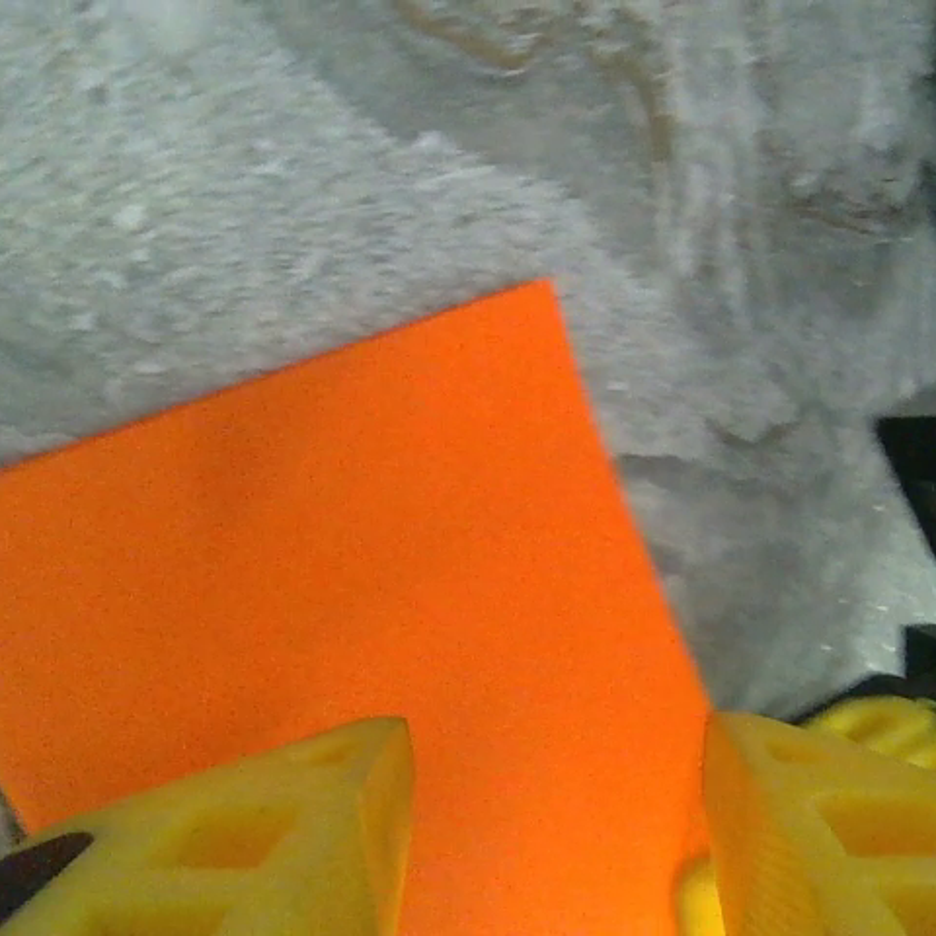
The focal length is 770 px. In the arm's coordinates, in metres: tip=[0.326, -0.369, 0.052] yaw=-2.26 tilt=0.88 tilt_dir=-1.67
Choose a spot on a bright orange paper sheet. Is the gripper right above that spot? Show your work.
Bright orange paper sheet: pixel (385, 527)
Spot straight below the gripper: (397, 697)
Error right in the image ≈ -0.002 m
Error up in the image ≈ 0.027 m
Image right, in the arm's axes = (cos(yaw), sin(yaw)) = (cos(-2.26), sin(-2.26)) = (-0.636, -0.772)
Image up, in the arm's axes = (-sin(yaw), cos(yaw)) = (0.772, -0.636)
Move = error right × image right + error up × image up = -0.002 × (-0.636, -0.772) + 0.027 × (0.772, -0.636) = (0.022, -0.016) m
New position = tip + move = (0.326, -0.369) + (0.022, -0.016) = (0.348, -0.385) m
Length of the move = √(0.022² + (-0.016)²) = 0.027 m
Lined up (within 0.02 m)? 0.027 ≥ 0.02, so no
